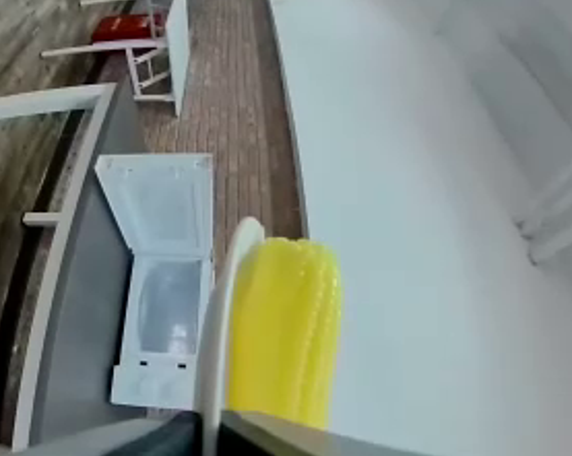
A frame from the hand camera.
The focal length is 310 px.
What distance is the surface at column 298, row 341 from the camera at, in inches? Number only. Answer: 5.3
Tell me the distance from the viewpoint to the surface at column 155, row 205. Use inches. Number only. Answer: 26.2
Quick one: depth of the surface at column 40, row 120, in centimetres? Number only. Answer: 132.5
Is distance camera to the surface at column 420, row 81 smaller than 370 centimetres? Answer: yes
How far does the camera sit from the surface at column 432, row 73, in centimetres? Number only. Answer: 243.1
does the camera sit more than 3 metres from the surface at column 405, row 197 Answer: no
